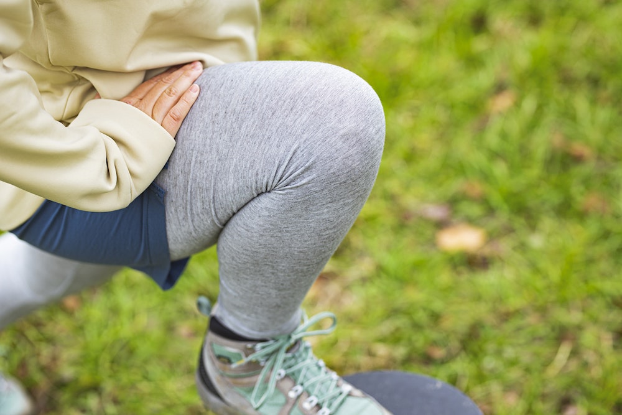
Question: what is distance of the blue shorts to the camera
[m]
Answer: 1.44 m

